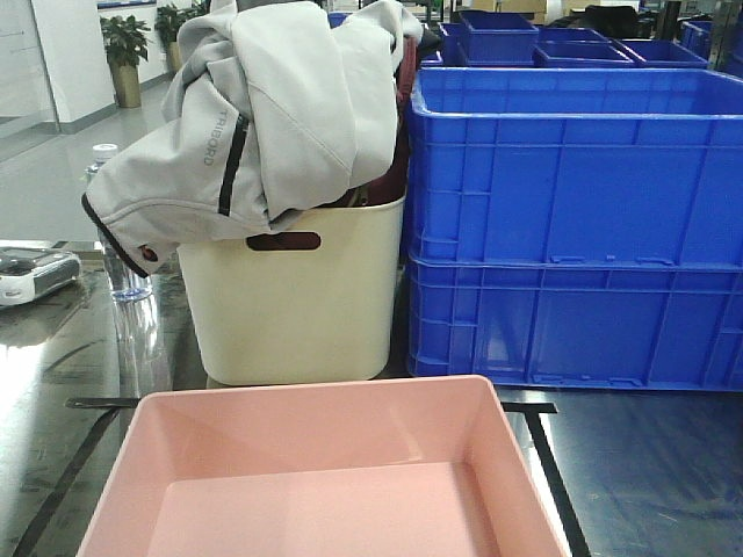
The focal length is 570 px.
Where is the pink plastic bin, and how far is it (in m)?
(435, 462), 0.574 m
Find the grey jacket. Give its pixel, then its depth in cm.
(271, 113), 45.9 cm
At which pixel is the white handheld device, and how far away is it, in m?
(28, 274), 0.828 m
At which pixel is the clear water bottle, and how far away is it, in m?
(129, 284), 0.870 m
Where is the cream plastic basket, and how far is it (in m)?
(311, 298), 0.626 m
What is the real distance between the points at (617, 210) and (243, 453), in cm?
45.0
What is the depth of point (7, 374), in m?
0.716
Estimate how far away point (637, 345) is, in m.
0.659
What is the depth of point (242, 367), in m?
0.664
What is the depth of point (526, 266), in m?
0.611
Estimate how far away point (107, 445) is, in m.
0.608
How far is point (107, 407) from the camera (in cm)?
66.2
